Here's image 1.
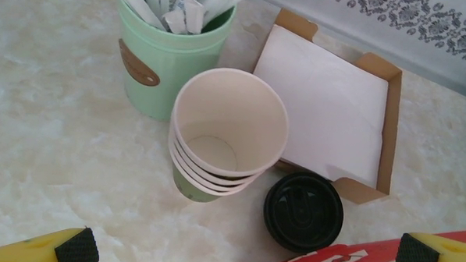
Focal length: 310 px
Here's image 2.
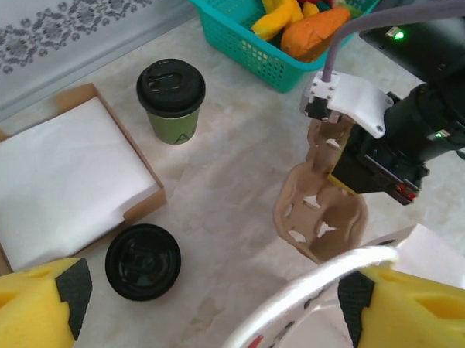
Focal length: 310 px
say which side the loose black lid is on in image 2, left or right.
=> left
